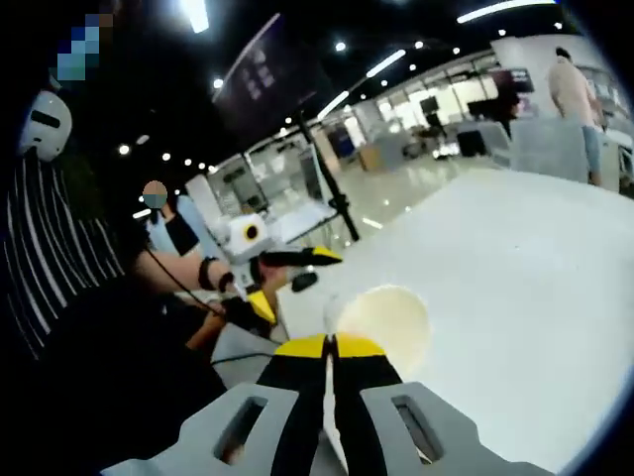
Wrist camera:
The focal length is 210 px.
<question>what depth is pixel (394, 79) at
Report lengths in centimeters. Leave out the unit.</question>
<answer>413.2</answer>
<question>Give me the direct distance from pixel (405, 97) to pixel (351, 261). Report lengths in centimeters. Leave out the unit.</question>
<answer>556.5</answer>
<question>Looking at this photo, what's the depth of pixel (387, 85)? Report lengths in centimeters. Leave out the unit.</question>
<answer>434.0</answer>
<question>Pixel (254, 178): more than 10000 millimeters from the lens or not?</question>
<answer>No.</answer>
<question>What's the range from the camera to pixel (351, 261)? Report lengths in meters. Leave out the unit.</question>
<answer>0.699</answer>
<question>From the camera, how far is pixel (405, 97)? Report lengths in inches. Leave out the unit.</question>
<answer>168.0</answer>
